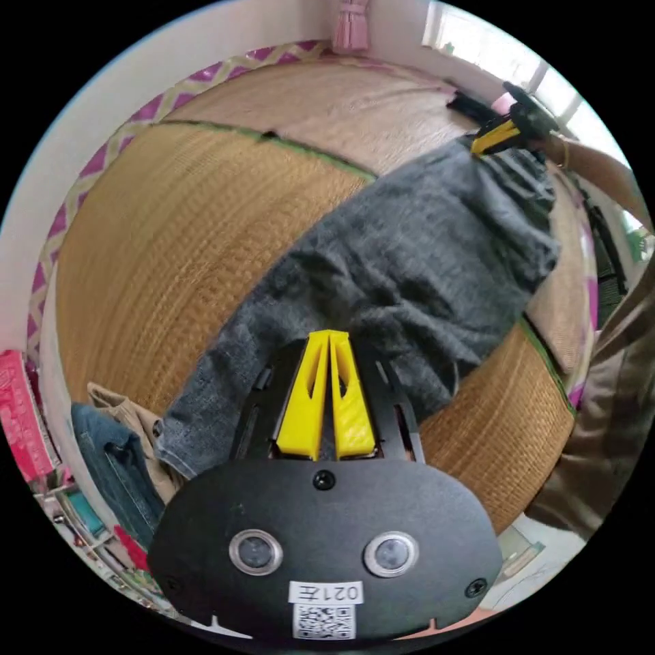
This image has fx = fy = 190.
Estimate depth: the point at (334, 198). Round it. 10 inches
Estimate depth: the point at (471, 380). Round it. 9 inches
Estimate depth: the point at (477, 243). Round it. 10 inches
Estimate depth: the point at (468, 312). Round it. 9 inches
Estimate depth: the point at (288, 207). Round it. 10 inches
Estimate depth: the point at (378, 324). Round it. 9 inches
